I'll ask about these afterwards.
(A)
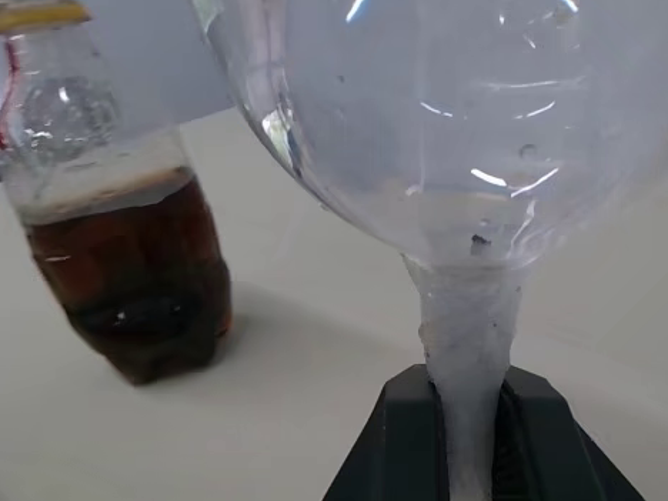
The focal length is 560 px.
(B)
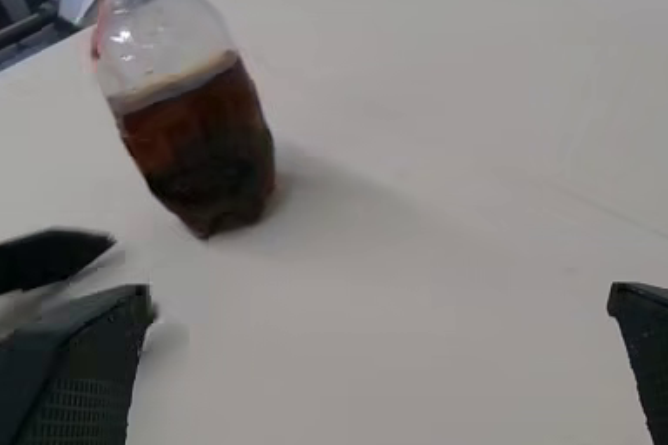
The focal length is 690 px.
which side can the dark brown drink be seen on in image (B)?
Left

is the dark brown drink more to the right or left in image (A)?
Left

